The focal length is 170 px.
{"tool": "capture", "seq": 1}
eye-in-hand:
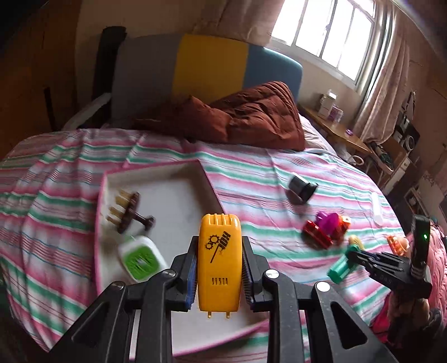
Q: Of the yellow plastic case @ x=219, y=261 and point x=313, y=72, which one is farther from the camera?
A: point x=313, y=72
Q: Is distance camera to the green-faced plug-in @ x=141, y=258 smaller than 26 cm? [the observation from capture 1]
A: yes
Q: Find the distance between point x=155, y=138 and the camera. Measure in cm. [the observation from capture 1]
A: 40.4 cm
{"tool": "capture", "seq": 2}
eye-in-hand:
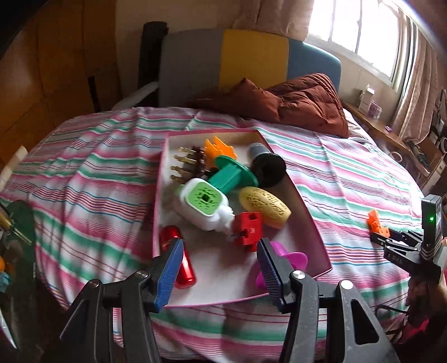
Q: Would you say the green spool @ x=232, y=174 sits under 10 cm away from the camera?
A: no
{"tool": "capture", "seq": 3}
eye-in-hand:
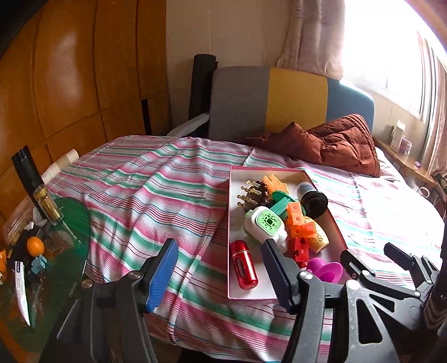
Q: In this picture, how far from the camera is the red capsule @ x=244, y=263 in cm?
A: 20.6 cm
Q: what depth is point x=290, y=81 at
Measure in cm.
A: 80.2 cm
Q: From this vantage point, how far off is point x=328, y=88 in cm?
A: 73.5 cm
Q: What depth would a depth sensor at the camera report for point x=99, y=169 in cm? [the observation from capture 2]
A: 28.8 cm
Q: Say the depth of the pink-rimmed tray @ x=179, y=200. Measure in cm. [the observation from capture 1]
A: 28.7 cm
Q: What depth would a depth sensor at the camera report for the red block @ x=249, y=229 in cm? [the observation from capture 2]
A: 17.9 cm
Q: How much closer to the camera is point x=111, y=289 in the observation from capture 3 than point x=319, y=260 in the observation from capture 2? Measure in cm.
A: 10.7 cm
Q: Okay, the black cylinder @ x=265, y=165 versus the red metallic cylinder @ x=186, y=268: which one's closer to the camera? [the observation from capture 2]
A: the red metallic cylinder
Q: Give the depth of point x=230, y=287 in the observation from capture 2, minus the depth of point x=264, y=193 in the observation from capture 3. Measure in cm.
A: -10.9 cm
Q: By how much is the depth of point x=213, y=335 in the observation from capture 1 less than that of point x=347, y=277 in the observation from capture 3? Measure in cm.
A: 2.6 cm
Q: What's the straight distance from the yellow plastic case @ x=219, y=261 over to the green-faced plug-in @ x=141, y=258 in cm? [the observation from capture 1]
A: 11.8 cm
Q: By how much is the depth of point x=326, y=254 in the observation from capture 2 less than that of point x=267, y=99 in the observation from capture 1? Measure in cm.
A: 39.7 cm
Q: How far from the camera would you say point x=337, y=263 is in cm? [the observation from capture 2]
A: 18.2 cm
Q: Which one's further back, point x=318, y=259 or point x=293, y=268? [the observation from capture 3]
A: point x=318, y=259
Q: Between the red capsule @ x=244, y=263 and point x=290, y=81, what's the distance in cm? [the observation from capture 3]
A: 105.2 cm
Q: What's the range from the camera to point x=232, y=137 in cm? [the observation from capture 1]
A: 43.4 cm
